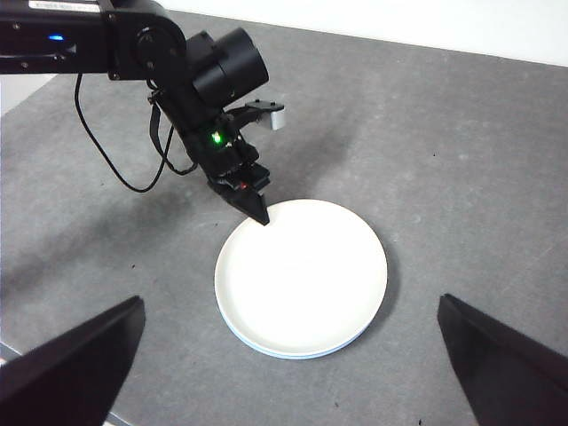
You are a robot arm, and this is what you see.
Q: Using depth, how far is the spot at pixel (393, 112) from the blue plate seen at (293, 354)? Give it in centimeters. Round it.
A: 44
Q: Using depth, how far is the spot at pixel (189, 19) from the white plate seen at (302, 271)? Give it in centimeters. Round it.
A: 75
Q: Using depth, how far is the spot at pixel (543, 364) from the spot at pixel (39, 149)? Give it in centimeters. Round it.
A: 81
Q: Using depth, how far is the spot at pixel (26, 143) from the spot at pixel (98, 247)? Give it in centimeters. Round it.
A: 31
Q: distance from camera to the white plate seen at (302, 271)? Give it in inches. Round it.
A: 20
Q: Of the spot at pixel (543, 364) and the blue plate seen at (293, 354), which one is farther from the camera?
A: blue plate seen at (293, 354)
